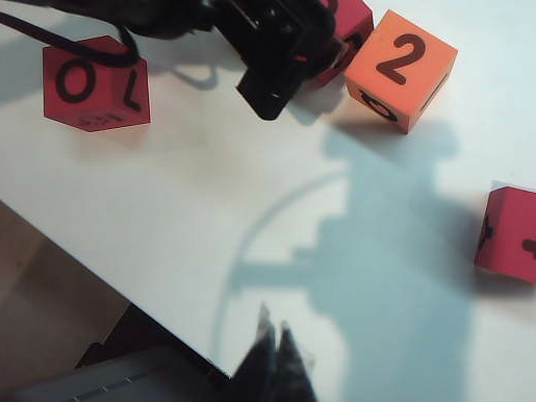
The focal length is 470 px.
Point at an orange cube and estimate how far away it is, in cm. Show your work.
Position in the image: (401, 67)
Edges: (363, 45), (434, 93)
Size in pixels = √((434 - 363)² + (93 - 45)²) = 86 px
Physical size ≈ 5.3 cm
Depth = focal length · physical size / size in pixels = 470 · 5.3 / 86 = 29.0 cm
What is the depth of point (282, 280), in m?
0.33
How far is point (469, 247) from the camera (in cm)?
31.7
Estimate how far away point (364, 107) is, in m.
0.34
